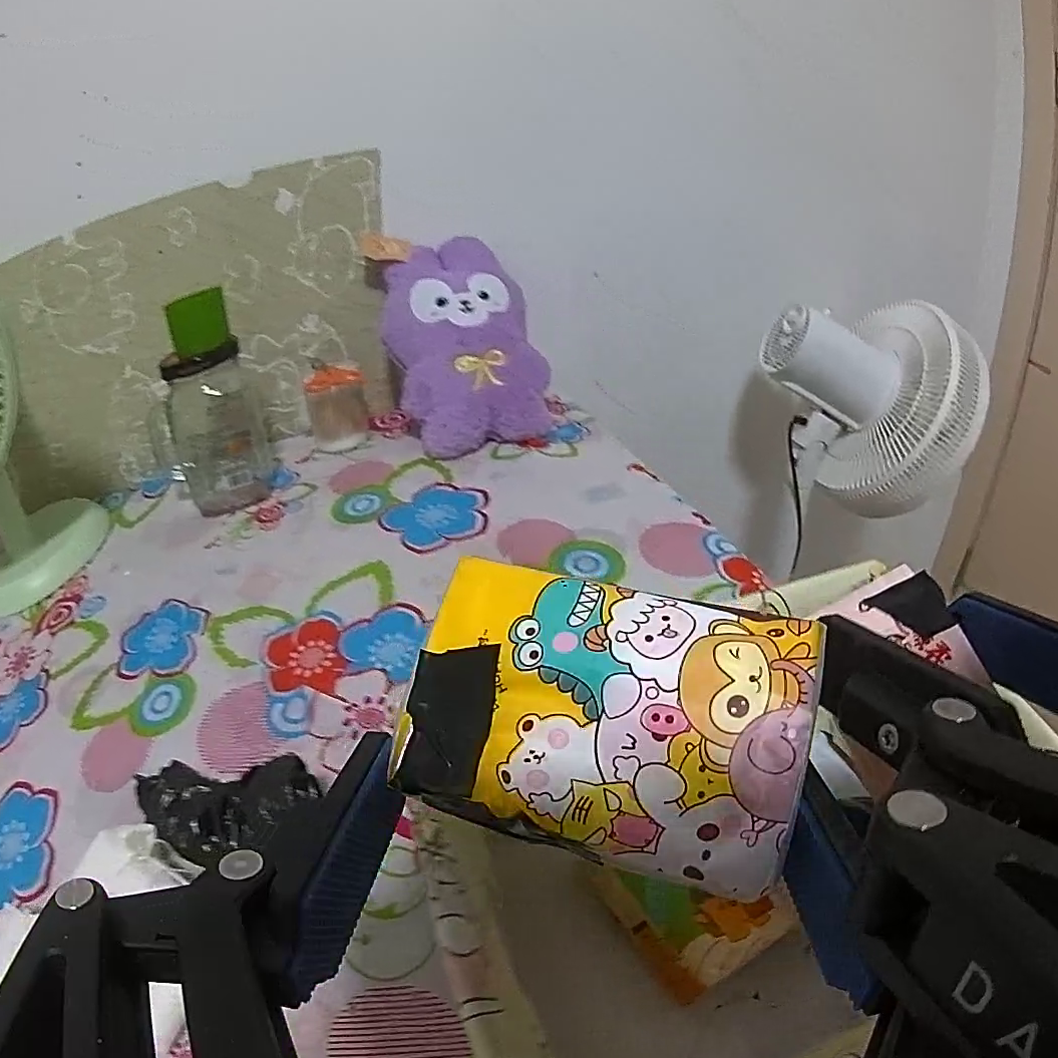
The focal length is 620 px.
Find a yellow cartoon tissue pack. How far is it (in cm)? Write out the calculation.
Location: (634, 730)
Edge pixels: (578, 851), (638, 591)
Size in pixels = sqrt((638 - 578)^2 + (851 - 591)^2) = 267 px
True size ≈ 4.7 cm
Depth = focal length * true size / size in pixels = 620 * 4.7 / 267 = 10.9 cm
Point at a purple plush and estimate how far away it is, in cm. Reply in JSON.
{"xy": [450, 318], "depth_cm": 49.7}
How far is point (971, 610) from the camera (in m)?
0.13
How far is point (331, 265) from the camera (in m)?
0.51
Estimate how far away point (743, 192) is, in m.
0.63
